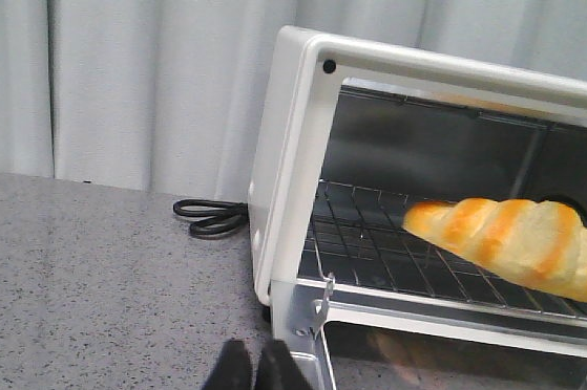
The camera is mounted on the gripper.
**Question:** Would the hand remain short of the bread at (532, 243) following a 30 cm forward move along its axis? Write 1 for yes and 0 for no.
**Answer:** 0

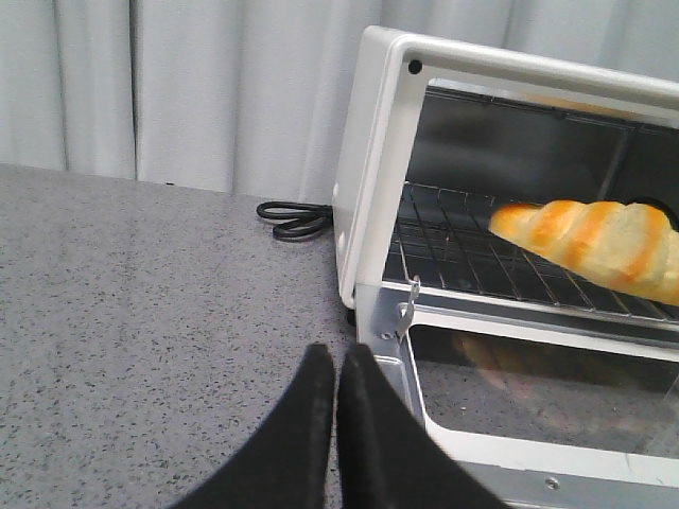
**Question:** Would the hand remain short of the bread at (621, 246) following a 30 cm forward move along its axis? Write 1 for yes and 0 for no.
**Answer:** 0

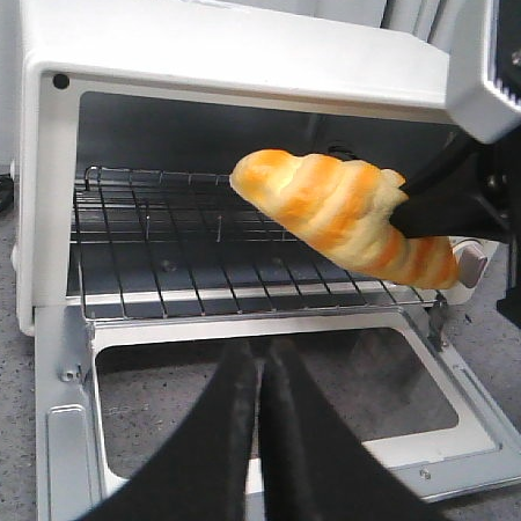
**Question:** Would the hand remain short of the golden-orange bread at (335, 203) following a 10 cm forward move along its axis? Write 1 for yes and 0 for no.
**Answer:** 1

